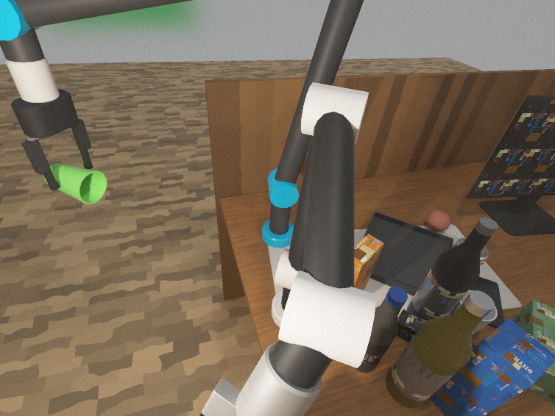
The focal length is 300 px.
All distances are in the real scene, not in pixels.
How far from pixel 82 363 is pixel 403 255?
1255 millimetres

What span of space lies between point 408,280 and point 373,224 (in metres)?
0.215

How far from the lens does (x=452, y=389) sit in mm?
523

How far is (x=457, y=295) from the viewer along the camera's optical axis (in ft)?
1.947

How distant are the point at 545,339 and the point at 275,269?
58.7 cm

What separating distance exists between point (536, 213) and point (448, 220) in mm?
406

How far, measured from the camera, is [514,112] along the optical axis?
1.222 meters

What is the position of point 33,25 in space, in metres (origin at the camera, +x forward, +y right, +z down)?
(0.494, -0.395, -0.295)

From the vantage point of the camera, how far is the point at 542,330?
62.5 cm

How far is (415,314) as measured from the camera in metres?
0.682

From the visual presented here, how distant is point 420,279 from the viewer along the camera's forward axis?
0.793 metres

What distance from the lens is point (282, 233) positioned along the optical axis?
2.749 ft

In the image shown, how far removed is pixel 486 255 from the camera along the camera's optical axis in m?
0.833

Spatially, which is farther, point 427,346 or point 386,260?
point 386,260

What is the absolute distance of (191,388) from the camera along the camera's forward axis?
3.707 ft

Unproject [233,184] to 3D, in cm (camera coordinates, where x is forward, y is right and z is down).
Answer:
(102.1, -14.8, -7.8)

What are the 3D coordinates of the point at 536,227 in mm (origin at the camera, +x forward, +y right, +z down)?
(984, 842, 64)

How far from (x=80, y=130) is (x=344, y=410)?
789 millimetres

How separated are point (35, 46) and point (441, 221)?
40.46 inches
